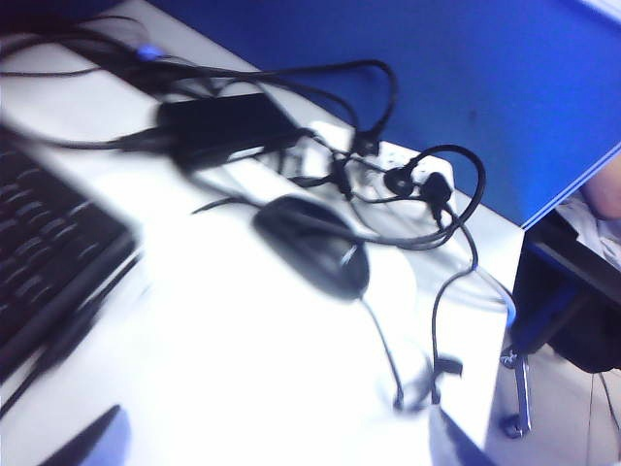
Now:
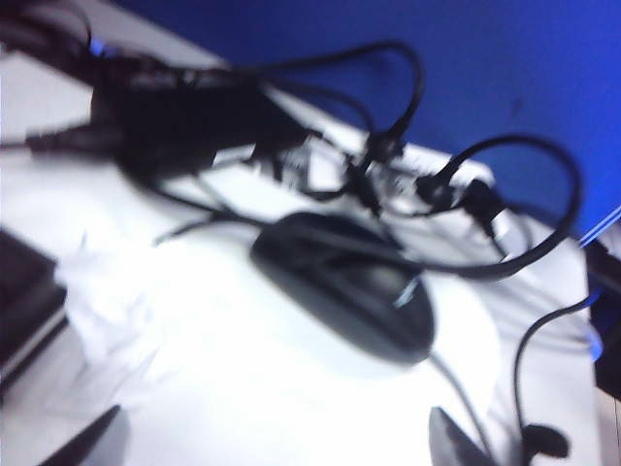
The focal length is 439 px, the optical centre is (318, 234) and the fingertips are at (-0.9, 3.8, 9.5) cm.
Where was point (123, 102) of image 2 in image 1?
[176, 113]
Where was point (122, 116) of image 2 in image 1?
[175, 125]
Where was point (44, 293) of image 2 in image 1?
[124, 242]
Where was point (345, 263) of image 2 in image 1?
[309, 234]
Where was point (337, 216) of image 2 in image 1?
[312, 201]
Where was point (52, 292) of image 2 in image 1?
[128, 242]
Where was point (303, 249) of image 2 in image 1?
[283, 223]
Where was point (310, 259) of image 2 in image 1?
[288, 230]
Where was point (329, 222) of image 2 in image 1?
[306, 206]
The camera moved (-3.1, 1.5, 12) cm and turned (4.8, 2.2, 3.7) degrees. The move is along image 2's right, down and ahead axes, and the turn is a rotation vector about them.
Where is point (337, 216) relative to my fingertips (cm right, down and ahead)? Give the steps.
In image 1: (312, 201)
Lens distortion: small
Without the rotation = (312, 201) rotated by (-4.8, -2.2, -3.7) degrees = (294, 239)
Shift in x = 294 − 337 = -43 px
Pixels from centre = 294 − 318 = -24 px
Depth = (focal length × move right − pixels from centre × move ahead) / shift = (439 × (-3.1) − (-24) × 12) / (-43) = (-1360.9 − (-288)) / (-43) = -1072.9 / (-43) = 25.0 cm
Right of the camera = (x − centre x) × depth / focal length = (337 − 318) × 25.0 / 439 = 1.1 cm
Down from the camera = (y − centre y) × depth / focal length = (216 − 234) × 25.0 / 439 = -1.0 cm
From the fingertips = (right, down, depth) − fingertips = (1.1, -1.0, 25.0) − (-0.9, 3.8, 9.5) = (2.0, -4.8, 15.5) cm
Between the fingers? no
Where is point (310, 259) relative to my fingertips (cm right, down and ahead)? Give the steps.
In image 1: (288, 230)
Lens distortion: small
Without the rotation = (288, 230) rotated by (-4.8, -2.2, -3.7) degrees = (272, 269)
Shift in x = 272 − 310 = -38 px
Pixels from centre = 272 − 318 = -46 px
Depth = (focal length × move right − pixels from centre × move ahead) / shift = (439 × (-3.1) − (-46) × 12) / (-38) = (-1360.9 − (-552)) / (-38) = -808.9 / (-38) = 21.3 cm
Right of the camera = (x − centre x) × depth / focal length = (310 − 318) × 21.3 / 439 = -0.4 cm
Down from the camera = (y − centre y) × depth / focal length = (259 − 234) × 21.3 / 439 = 1.2 cm
From the fingertips = (right, down, depth) − fingertips = (-0.4, 1.2, 21.3) − (-0.9, 3.8, 9.5) = (0.5, -2.6, 11.8) cm
Between the fingers? no
